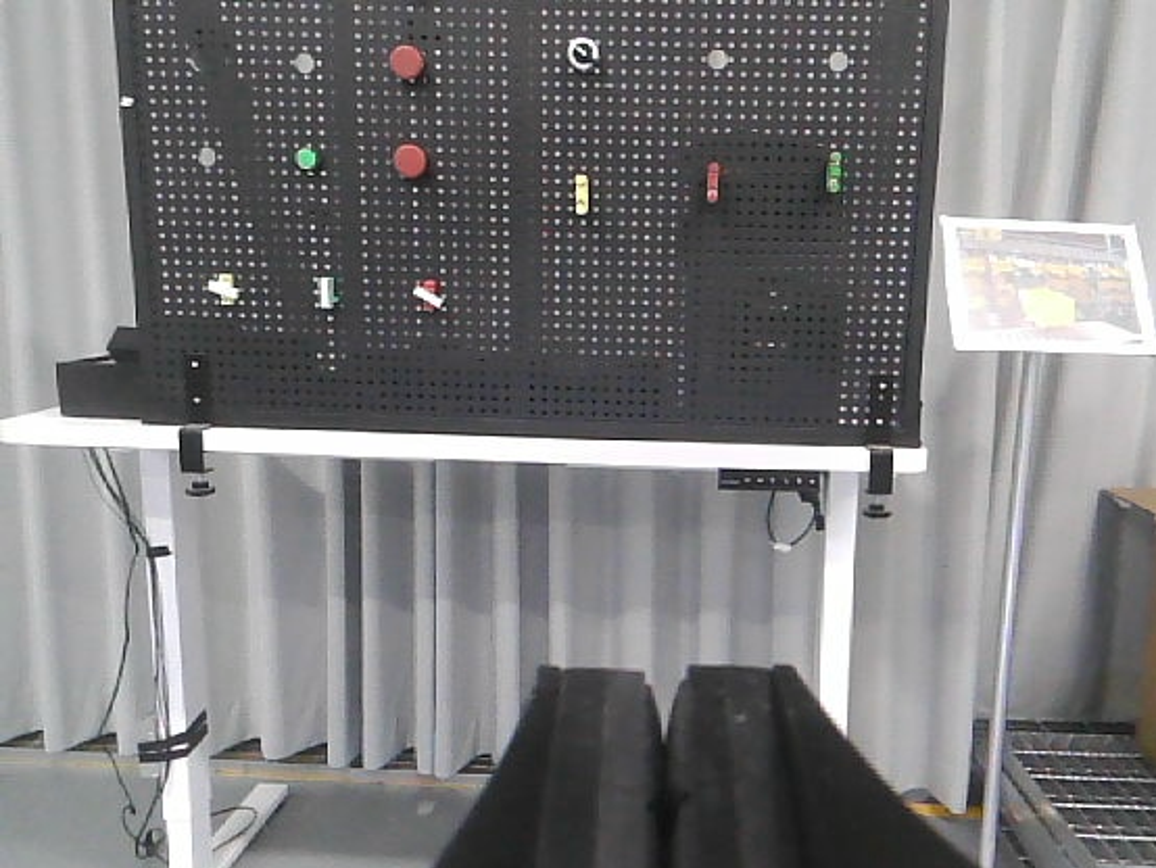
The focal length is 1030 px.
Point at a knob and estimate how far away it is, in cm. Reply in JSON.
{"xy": [585, 53], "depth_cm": 123.4}
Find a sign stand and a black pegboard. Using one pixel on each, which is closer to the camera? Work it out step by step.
Sign stand: pixel (1042, 286), depth ≈ 150.1 cm
Black pegboard: pixel (522, 314), depth ≈ 130.5 cm
Depths: 130.5 < 150.1
Closer to the camera: black pegboard
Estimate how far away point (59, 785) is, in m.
2.129
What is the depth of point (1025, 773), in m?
1.835
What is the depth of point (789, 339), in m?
1.301
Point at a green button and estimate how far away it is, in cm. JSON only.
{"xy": [307, 159], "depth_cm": 126.6}
